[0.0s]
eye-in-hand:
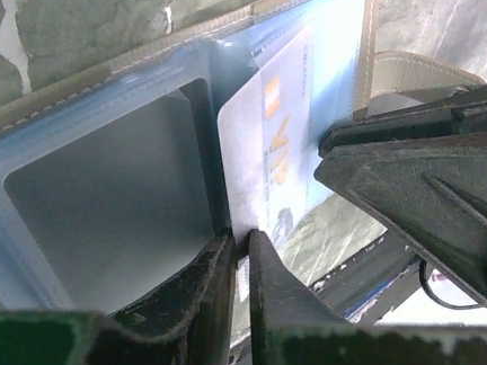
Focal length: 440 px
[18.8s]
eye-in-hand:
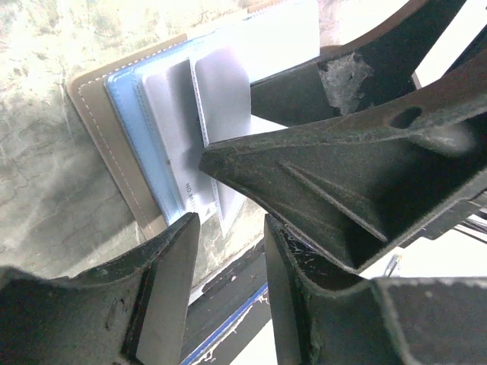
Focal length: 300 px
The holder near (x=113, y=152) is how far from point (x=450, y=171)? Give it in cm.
Estimated: 12.8 cm.
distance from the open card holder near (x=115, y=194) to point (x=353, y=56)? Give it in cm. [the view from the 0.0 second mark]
Around 9.9 cm.
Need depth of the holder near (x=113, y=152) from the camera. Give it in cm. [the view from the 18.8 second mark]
It's roughly 13.3 cm from the lens.
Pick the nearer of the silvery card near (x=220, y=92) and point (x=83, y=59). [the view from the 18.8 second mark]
Closer: point (x=83, y=59)
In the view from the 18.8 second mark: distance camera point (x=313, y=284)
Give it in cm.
It's 6.8 cm away.
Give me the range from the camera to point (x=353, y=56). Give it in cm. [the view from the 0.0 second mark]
About 16.1 cm from the camera.
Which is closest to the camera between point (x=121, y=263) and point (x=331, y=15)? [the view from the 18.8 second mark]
Point (x=121, y=263) is closer to the camera.
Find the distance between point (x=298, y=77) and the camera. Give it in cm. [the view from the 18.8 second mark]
I'd estimate 15.4 cm.
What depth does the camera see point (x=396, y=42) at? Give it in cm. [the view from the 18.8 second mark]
It's roughly 13.4 cm from the lens.
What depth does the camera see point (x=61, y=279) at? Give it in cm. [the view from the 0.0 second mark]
Maybe 11.6 cm.
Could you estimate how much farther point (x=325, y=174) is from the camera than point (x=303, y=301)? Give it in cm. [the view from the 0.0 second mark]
By about 6.8 cm.
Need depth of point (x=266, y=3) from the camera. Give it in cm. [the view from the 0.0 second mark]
About 12.8 cm.
